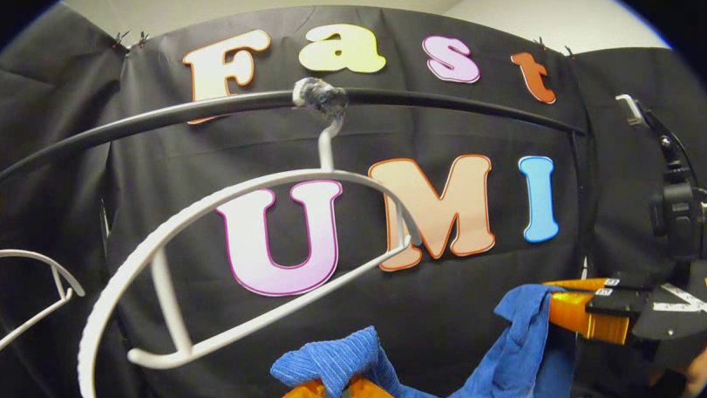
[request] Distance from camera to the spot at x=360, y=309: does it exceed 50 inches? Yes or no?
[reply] No.
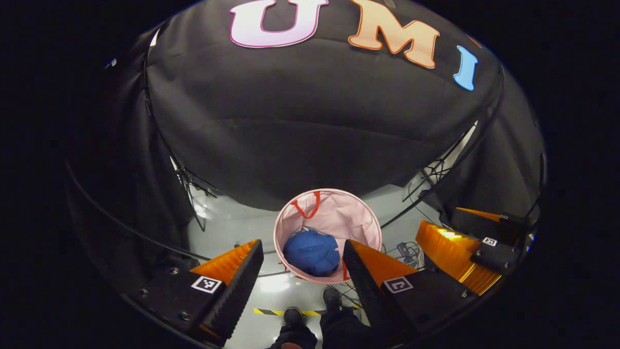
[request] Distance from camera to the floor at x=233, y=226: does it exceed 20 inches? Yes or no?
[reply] Yes.
